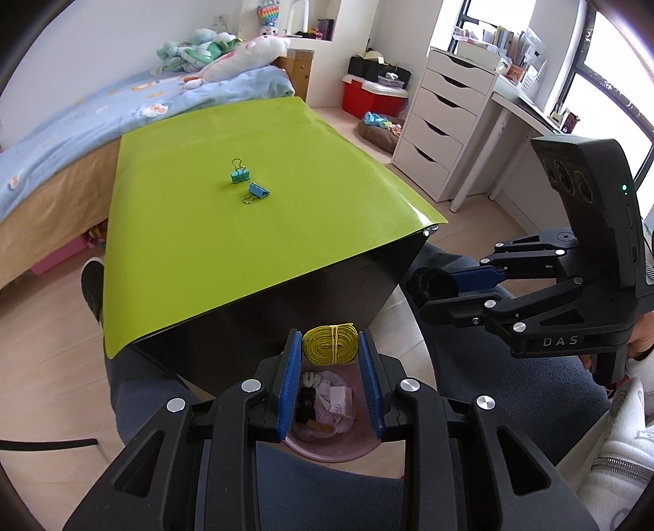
Prompt: If you measured straight from the surface at (278,186) to the surface at (413,238) with a ruler, what would you get? A rough figure will do.
Response: 0.20 metres.

Prompt: The glossy green counter at (229,228) closer than the surface at (488,205)? Reply YES or NO.
Response: YES.

